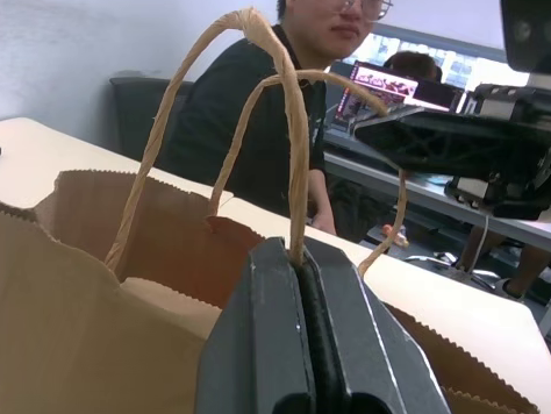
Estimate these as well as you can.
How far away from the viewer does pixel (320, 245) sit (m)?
0.087 m

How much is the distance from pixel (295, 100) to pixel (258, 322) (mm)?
48 mm

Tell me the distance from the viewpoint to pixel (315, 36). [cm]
86.6 cm

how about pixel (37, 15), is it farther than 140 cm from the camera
Nope

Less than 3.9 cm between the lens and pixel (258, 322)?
Nope

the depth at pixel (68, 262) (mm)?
135 mm

